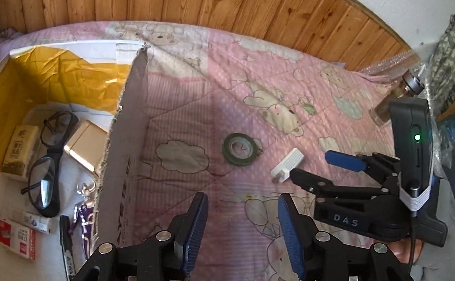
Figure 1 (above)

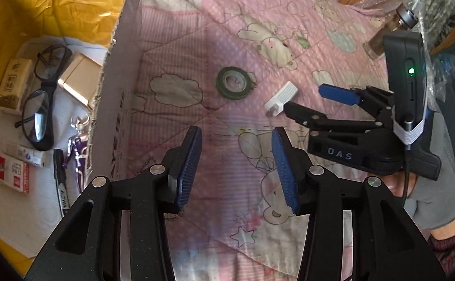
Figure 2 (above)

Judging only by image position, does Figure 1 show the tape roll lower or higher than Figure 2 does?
lower
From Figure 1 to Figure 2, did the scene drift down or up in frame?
up
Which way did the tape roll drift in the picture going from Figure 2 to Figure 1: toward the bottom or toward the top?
toward the bottom
